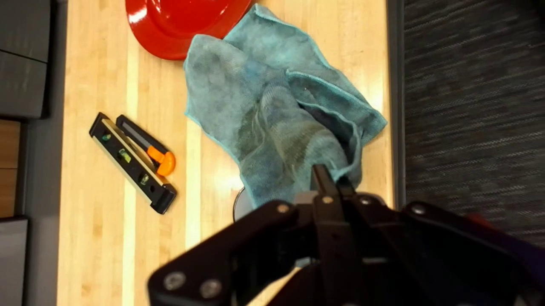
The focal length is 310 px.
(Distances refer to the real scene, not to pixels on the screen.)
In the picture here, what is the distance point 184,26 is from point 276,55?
0.181 meters

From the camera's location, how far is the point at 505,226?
1150mm

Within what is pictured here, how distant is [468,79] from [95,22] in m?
1.249

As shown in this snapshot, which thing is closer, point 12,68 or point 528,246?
point 528,246

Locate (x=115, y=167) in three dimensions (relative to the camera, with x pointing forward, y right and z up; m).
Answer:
(0.535, -0.270, -0.025)

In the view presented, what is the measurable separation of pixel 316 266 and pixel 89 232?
1.914ft

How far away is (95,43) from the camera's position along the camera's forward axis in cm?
57.8

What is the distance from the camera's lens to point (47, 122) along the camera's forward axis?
2.217 m

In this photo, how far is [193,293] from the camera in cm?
8.1

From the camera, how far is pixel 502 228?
1.153 metres

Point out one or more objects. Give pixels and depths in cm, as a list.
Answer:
- red plate [170,42]: 47.4 cm
- level [131,161]: 50.5 cm
- orange-handled cutter [149,144]: 49.7 cm
- mug [241,205]: 41.9 cm

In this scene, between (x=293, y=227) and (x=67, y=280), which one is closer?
(x=293, y=227)

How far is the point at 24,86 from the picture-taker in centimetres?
209.4

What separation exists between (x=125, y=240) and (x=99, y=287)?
0.105 metres

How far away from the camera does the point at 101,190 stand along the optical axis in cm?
54.7

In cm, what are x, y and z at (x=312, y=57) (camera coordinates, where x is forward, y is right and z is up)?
(37.3, 4.7, 11.5)

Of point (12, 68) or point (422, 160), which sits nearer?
point (422, 160)

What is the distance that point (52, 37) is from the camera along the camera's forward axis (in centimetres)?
228.8
